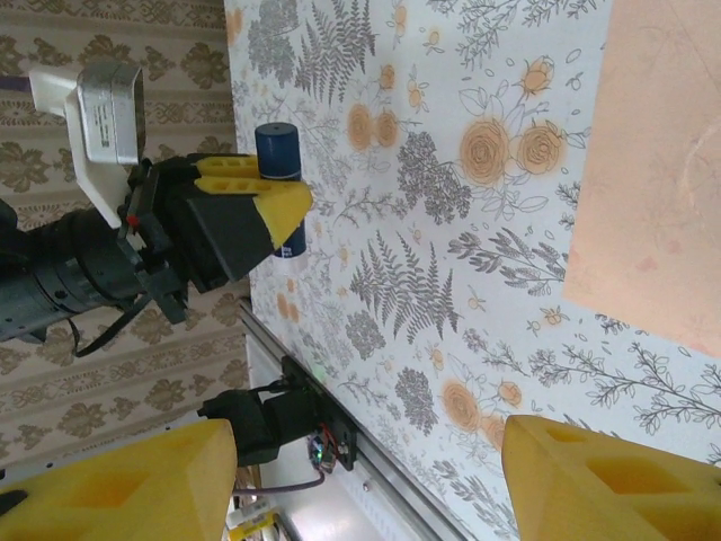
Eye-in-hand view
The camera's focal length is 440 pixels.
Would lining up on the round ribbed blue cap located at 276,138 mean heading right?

No

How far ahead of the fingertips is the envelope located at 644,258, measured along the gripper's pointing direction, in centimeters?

12.0 centimeters

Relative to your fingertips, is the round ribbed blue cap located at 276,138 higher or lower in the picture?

Higher

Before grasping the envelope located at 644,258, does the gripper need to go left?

No

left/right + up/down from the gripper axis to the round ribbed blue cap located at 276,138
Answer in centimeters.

4.8 centimeters to the left / 3.5 centimeters up

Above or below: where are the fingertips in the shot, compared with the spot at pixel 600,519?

Above

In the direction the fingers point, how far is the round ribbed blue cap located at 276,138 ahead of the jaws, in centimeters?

18.5 centimeters

